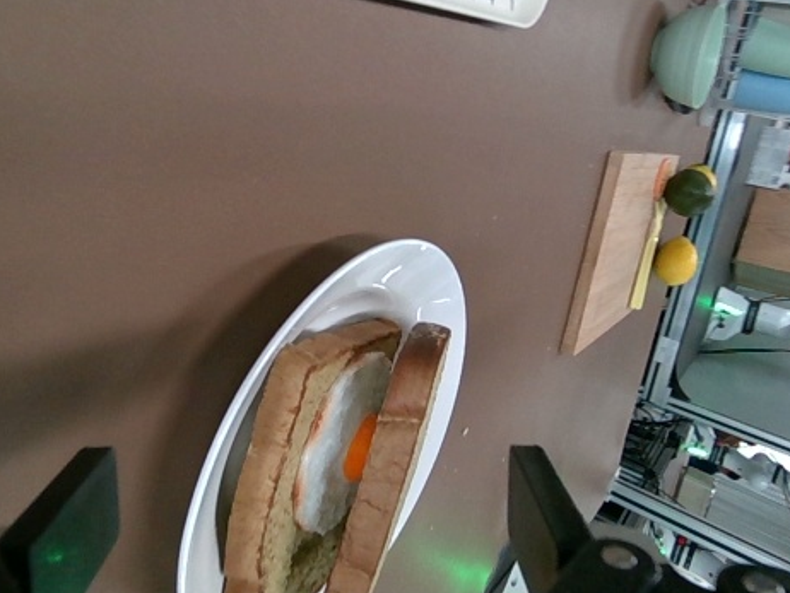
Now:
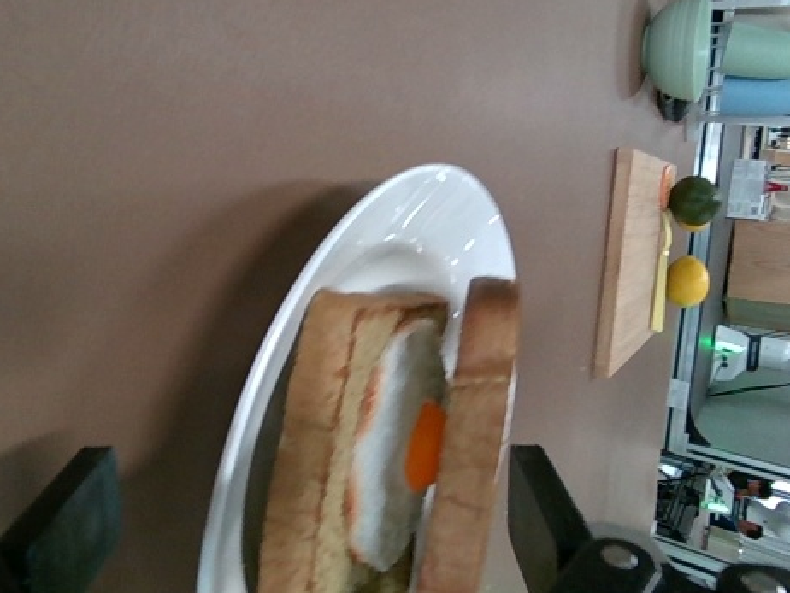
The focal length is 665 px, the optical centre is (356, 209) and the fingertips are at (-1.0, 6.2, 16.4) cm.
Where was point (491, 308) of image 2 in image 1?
[414, 365]
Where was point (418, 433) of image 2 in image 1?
[356, 441]
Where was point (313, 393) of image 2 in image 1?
[273, 421]
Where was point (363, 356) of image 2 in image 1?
[314, 393]
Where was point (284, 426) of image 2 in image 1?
[252, 438]
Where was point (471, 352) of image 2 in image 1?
[394, 399]
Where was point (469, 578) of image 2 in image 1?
[373, 556]
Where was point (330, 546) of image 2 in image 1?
[279, 521]
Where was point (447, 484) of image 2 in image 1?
[364, 491]
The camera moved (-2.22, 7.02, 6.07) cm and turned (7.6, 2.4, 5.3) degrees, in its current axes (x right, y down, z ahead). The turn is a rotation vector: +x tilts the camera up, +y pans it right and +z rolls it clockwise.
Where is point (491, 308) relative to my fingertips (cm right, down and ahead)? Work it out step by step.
In image 1: (414, 365)
Lens distortion: small
Without the rotation = (414, 365) rotated by (-7.6, -2.4, -5.3) degrees = (407, 456)
Parallax in y = 456 - 308 = 148 px
Pixels from centre = 456 - 209 = 247 px
Depth = (focal length * move down - pixels from centre * move ahead) / parallax = (665 * 7.02 - 247 * 6.07) / 148 = (4668.3 - 1499.29) / 148 = 3169.01 / 148 = 21.4 cm
Right of the camera = (x - centre x) * depth / focal length = (491 - 356) * 21.4 / 665 = 4.3 cm
Down from the camera = (y - centre y) * depth / focal length = (308 - 209) * 21.4 / 665 = 3.2 cm
From the fingertips = (right, down, depth) - fingertips = (4.3, 3.2, 21.4) - (-1.0, 6.2, 16.4) = (5.3, -3.0, 5.0) cm
Between the fingers? no
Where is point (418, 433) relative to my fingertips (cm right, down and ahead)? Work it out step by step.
In image 1: (356, 441)
Lens distortion: small
Without the rotation = (356, 441) rotated by (-7.6, -2.4, -5.3) degrees = (354, 546)
Parallax in y = 546 - 433 = 113 px
Pixels from centre = 546 - 209 = 337 px
Depth = (focal length * move down - pixels from centre * move ahead) / parallax = (665 * 7.02 - 337 * 6.07) / 113 = (4668.3 - 2045.59) / 113 = 2622.71 / 113 = 23.2 cm
Right of the camera = (x - centre x) * depth / focal length = (418 - 356) * 23.2 / 665 = 2.2 cm
Down from the camera = (y - centre y) * depth / focal length = (433 - 209) * 23.2 / 665 = 7.8 cm
From the fingertips = (right, down, depth) - fingertips = (2.2, 7.8, 23.2) - (-1.0, 6.2, 16.4) = (3.2, 1.6, 6.8) cm
Between the fingers? no
